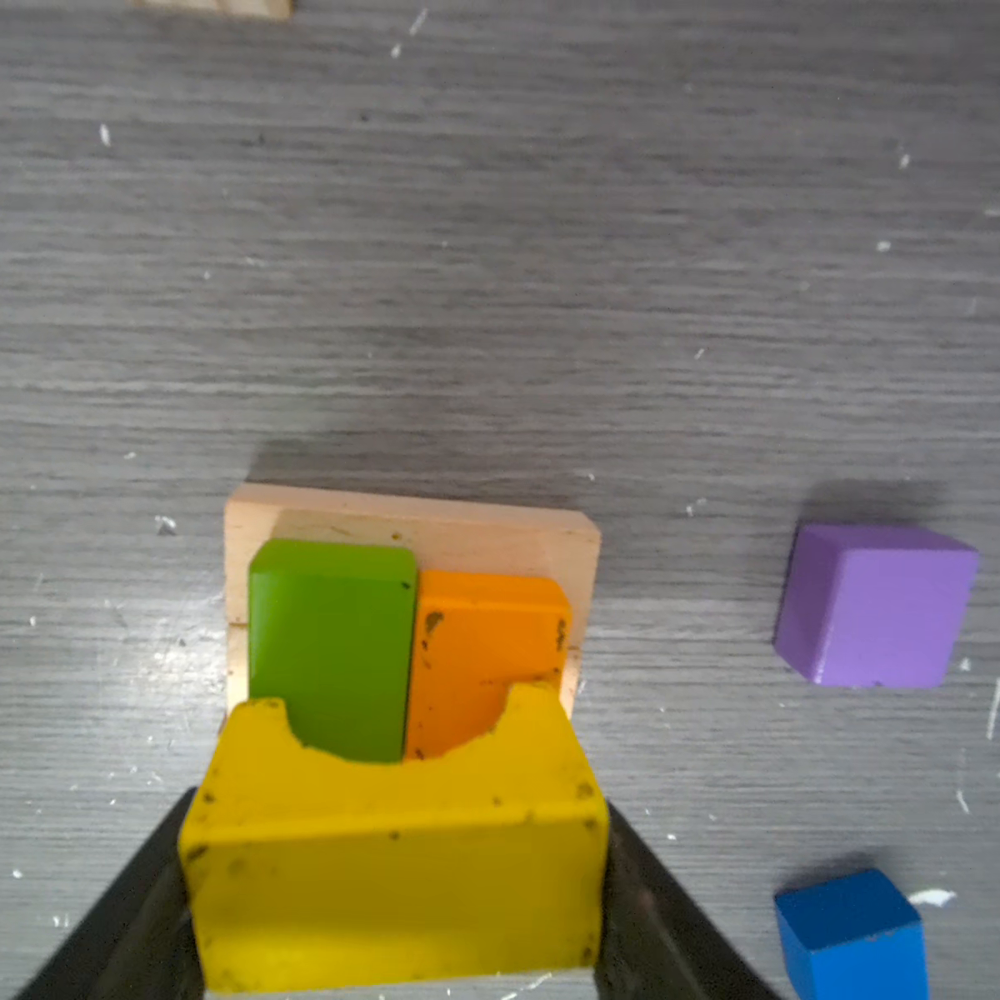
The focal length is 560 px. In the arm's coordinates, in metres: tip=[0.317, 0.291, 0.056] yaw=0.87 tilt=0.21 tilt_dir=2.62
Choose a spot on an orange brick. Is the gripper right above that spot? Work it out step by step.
Orange brick: pixel (488, 649)
Spot straight below the gripper: (411, 825)
Error right in the image ~ 0.013 m
Error up in the image ~ 0.023 m
Image right, in the arm's axes = (cos(yaw), sin(yaw)) = (cos(0.87), sin(0.87)) = (0.645, 0.764)
Image up, in the arm's axes = (-sin(yaw), cos(yaw)) = (-0.764, 0.645)
Move = error right * image right + error up * image up = 0.013 * (0.645, 0.764) + 0.023 * (-0.764, 0.645) = (-0.009, 0.025) m
Goal = tip + move = (0.317, 0.291) + (-0.009, 0.025) = (0.308, 0.316) m
Distance to move = sqrt((-0.009)**2 + 0.025**2) = 0.027 m
Lined up (within 0.02 m)? 0.027 >= 0.02, so no
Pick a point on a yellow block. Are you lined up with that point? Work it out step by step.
Yellow block: pixel (396, 901)
Spot straight below the gripper: (411, 825)
Error right in the image ~ -0.001 m
Error up in the image ~ 0.006 m (measured in the arm's xy plane; from this camera angle, the point appears below the landing spot)
Image right, in the arm's axes = (cos(yaw), sin(yaw)) = (cos(0.87), sin(0.87)) = (0.645, 0.764)
Image up, in the arm's axes = (-sin(yaw), cos(yaw)) = (-0.764, 0.645)
Move = error right * image right + error up * image up = -0.001 * (0.645, 0.764) + 0.006 * (-0.764, 0.645) = (-0.005, 0.003) m
Goal = tip + move = (0.317, 0.291) + (-0.005, 0.003) = (0.312, 0.294) m
Distance to move = sqrt((-0.005)**2 + 0.003**2) = 0.006 m
Lined up (within 0.02 m)? 0.006 < 0.02, so yes
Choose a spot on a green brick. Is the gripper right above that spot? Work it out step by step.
Green brick: pixel (332, 646)
Spot straight below the gripper: (411, 825)
Error right in the image ~ -0.014 m
Error up in the image ~ 0.025 m
Image right, in the arm's axes = (cos(yaw), sin(yaw)) = (cos(0.87), sin(0.87)) = (0.645, 0.764)
Image up, in the arm's axes = (-sin(yaw), cos(yaw)) = (-0.764, 0.645)
Move = error right * image right + error up * image up = -0.014 * (0.645, 0.764) + 0.025 * (-0.764, 0.645) = (-0.028, 0.005) m
Goal = tip + move = (0.317, 0.291) + (-0.028, 0.005) = (0.289, 0.296) m
Distance to move = sqrt((-0.028)**2 + 0.005**2) = 0.028 m
Lined up (within 0.02 m)? 0.028 >= 0.02, so no
